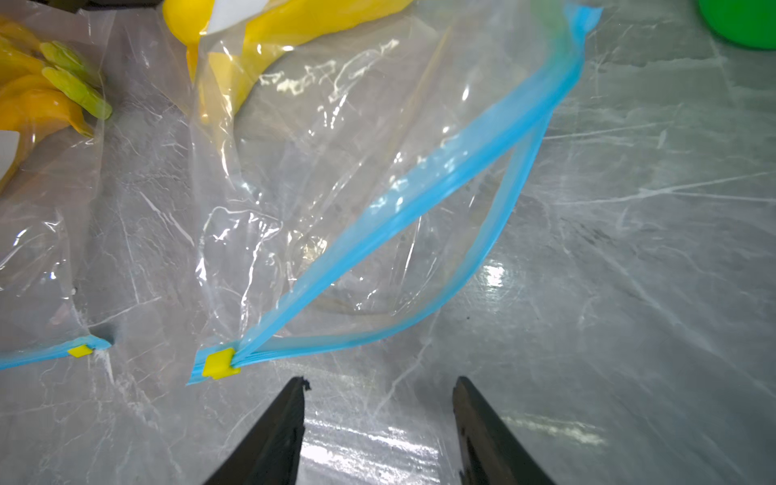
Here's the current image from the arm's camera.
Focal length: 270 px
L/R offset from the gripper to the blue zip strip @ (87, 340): left by 0.213 m
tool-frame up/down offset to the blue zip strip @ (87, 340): down by 0.063 m
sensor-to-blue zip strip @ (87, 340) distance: 0.196 m
